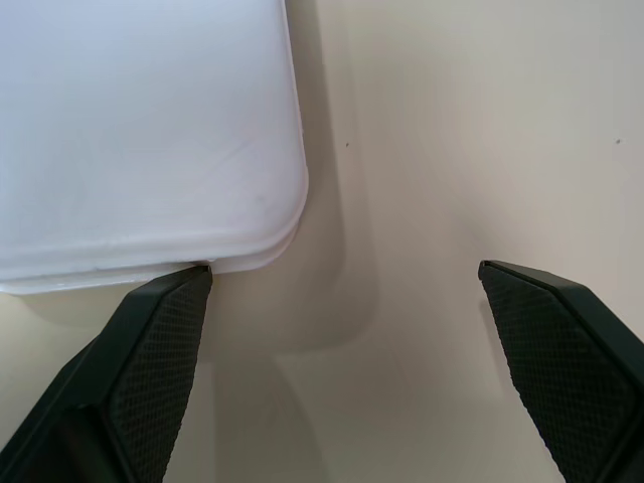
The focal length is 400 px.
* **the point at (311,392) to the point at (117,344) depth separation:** 4.0 centimetres.
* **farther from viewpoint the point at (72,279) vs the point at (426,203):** The point at (426,203).
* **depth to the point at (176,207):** 9.0 centimetres.
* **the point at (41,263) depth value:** 8.5 centimetres.
